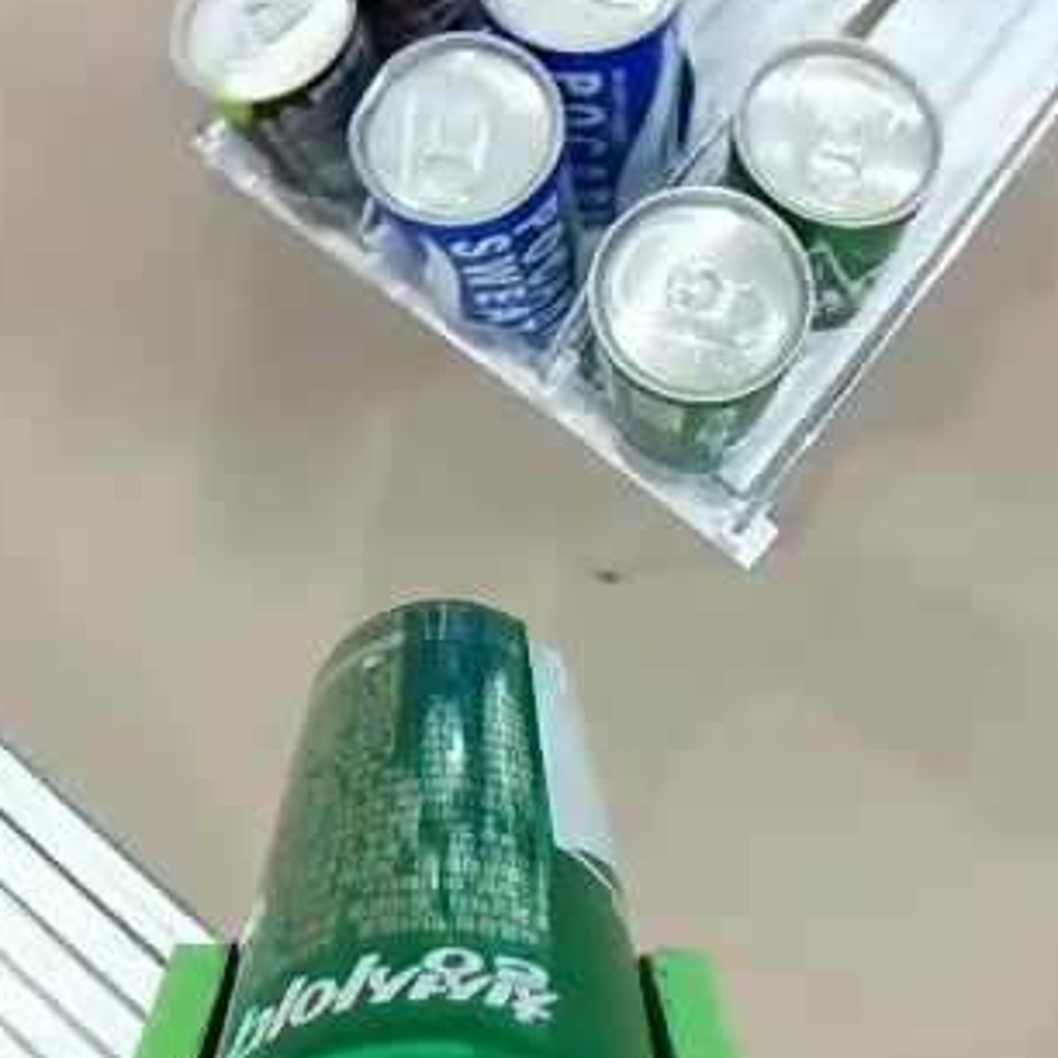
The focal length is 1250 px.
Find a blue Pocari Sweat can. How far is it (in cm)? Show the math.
Location: (461, 119)
Edge pixels: (373, 200), (566, 181)
Span in the image = sqrt((566 - 373)^2 + (200 - 181)^2) = 194 px
True span ≈ 4.7 cm
Depth = focal length * true span / span in the image = 1250 * 4.7 / 194 = 30.3 cm
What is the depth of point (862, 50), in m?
0.265
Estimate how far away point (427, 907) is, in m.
0.120
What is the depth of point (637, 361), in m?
0.277
